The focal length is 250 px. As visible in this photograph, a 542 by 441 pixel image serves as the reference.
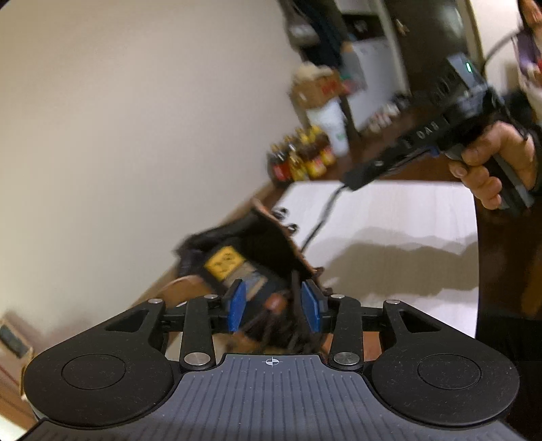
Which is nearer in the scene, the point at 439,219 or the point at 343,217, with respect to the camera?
the point at 439,219

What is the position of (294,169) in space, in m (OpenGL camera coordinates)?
(0.160, 0.389, -1.737)

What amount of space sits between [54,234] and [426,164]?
7.589 ft

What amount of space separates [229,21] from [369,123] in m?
1.506

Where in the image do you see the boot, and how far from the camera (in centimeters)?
(257,258), 22.7 centimeters

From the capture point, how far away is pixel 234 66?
149.8cm

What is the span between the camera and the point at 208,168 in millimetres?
1581

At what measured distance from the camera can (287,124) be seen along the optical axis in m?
1.932

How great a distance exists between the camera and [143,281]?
4.663 feet

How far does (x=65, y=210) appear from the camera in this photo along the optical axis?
3.320ft

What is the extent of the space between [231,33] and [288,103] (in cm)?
74.4

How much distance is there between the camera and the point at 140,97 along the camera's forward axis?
116.3cm

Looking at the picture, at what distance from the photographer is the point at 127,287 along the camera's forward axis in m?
1.352

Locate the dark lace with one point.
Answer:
(322, 217)

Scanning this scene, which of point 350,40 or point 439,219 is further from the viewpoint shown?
point 350,40

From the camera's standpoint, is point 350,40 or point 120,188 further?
point 350,40

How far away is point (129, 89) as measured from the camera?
1.101m

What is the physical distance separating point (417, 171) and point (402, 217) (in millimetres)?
1355

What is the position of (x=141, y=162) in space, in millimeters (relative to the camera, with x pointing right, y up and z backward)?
(-737, 352, -1272)
